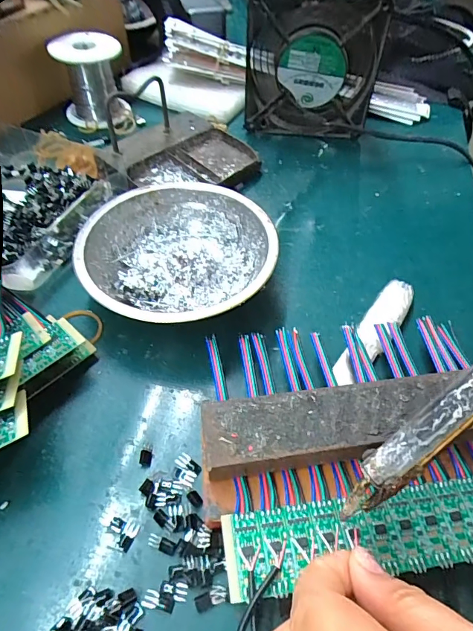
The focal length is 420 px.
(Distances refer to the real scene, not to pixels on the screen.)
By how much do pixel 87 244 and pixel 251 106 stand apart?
0.807 feet

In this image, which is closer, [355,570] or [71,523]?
[355,570]

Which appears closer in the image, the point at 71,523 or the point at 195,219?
the point at 71,523

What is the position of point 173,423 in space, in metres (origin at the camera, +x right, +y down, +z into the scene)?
(-0.035, 0.061, 0.234)

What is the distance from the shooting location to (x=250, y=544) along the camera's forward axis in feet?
0.597

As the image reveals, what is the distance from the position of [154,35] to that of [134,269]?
0.405 metres

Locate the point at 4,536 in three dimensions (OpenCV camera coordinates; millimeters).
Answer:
(-110, 105, 197)

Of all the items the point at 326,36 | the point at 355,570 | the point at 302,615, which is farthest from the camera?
the point at 326,36

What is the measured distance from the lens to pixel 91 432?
9.08 inches

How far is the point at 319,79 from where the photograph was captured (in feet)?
1.266

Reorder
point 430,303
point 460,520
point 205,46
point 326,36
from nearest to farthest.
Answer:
point 460,520, point 430,303, point 326,36, point 205,46

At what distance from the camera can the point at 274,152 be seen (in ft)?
1.334

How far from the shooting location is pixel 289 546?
0.182 meters

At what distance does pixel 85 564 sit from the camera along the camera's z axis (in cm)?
19.1

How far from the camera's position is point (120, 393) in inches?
9.65

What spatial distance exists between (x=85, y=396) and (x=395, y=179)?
12.63 inches

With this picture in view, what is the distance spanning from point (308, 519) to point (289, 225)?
226 millimetres

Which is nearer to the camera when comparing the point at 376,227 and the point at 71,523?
the point at 71,523

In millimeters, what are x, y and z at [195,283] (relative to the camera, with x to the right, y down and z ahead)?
(-27, -21, 272)

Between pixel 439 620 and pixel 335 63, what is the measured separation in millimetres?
404

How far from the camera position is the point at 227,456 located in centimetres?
18.6

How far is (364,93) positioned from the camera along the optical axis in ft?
1.297

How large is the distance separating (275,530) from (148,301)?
0.158 meters
